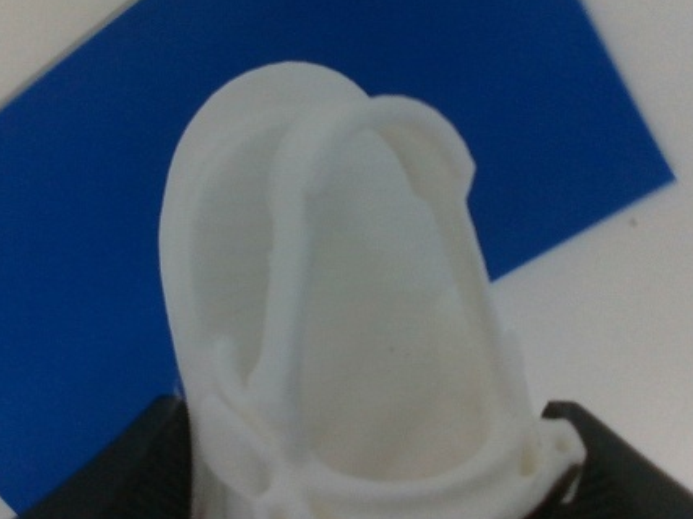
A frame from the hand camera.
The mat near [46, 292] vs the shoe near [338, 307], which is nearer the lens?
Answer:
The shoe
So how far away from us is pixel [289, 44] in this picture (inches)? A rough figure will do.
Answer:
About 7 inches
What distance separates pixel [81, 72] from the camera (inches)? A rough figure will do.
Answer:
About 7 inches
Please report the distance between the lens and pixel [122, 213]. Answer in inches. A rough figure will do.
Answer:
About 7 inches
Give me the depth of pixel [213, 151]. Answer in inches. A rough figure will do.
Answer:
About 5 inches
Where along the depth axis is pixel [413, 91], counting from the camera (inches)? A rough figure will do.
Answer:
About 7 inches
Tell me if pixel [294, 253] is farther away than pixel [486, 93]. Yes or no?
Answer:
No
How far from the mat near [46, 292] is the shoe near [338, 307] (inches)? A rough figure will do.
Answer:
About 4 inches
